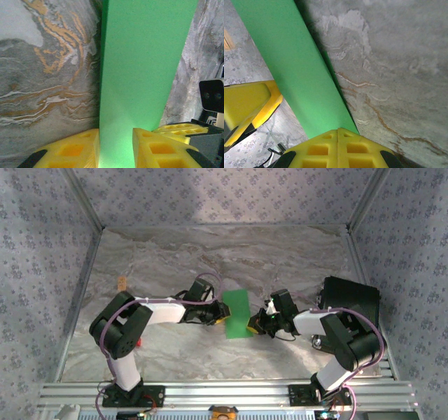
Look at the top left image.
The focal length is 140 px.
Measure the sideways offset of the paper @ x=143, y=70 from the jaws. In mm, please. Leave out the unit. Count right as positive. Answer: +20
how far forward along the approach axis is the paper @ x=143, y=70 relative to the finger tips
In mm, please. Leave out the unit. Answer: 27
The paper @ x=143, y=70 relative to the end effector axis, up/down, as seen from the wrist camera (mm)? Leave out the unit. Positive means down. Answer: -37
